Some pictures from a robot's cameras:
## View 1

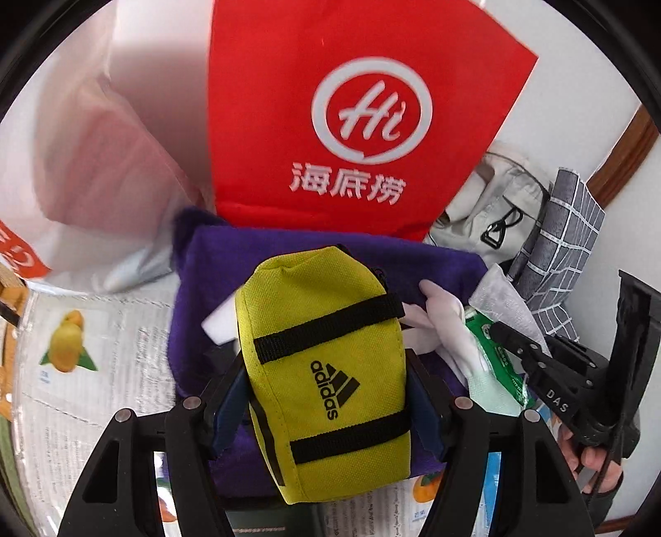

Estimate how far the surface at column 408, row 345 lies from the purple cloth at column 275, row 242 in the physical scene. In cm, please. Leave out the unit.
15.2
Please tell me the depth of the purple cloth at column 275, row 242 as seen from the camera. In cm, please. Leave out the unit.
22.2
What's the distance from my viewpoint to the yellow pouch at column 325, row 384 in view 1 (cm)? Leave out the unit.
9.0
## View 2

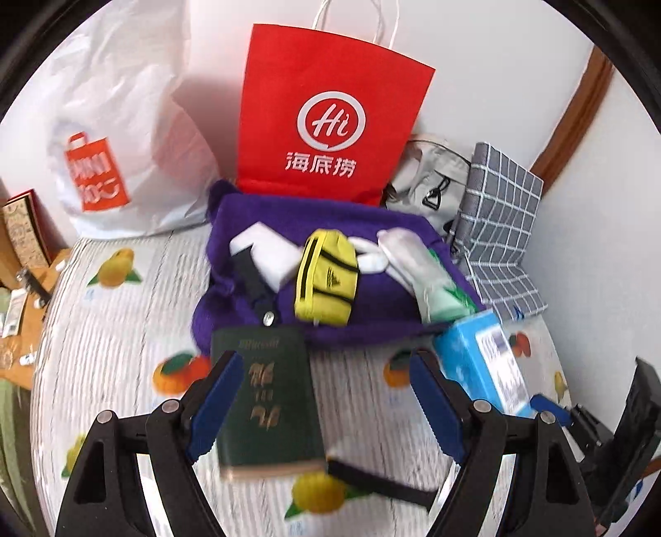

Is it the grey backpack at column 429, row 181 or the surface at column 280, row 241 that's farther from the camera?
grey backpack at column 429, row 181
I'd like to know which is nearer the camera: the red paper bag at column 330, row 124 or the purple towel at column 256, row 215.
red paper bag
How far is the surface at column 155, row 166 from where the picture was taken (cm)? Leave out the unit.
19.3
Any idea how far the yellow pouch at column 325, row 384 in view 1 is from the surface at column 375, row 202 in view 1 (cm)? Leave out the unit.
17.4
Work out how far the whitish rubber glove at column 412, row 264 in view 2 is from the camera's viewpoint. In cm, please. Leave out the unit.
30.1
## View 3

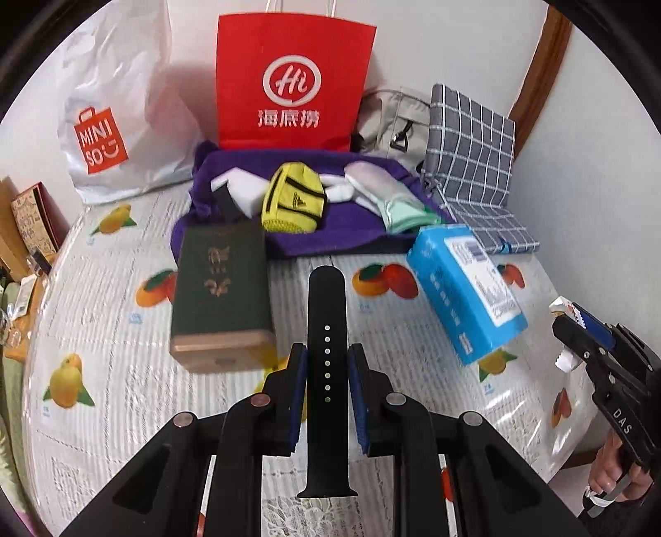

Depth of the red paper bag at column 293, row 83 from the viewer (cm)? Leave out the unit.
28.2
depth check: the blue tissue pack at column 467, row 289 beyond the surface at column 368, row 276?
Nope.
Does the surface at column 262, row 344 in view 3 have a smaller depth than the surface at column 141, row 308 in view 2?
Yep.
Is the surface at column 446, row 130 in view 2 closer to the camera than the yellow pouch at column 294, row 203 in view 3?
Nope.
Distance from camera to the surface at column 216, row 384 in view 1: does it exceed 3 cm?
Yep.
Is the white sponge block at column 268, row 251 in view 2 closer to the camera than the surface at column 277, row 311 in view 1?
Nope.
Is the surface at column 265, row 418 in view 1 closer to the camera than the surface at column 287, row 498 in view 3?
Yep.
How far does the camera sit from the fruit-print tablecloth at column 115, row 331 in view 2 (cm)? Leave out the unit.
20.8
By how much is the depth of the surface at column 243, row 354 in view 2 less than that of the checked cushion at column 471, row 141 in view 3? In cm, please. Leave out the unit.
16.9
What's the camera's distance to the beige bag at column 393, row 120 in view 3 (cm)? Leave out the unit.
37.5
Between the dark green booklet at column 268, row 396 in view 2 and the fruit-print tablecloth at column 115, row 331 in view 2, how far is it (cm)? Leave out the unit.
20.0
